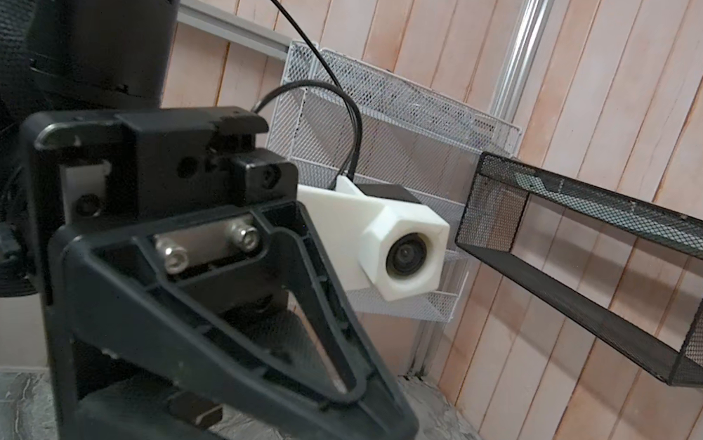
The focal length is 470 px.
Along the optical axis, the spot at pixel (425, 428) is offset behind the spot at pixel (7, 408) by 6.7 inches.
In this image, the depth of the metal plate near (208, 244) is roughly 5.4 inches.
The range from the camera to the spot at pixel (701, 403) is 19.0 inches.
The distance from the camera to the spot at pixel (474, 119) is 27.4 inches.
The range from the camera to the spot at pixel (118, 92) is 6.9 inches.
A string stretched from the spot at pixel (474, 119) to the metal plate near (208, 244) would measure 24.5 inches.
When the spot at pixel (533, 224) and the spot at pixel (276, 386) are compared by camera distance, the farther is the spot at pixel (533, 224).
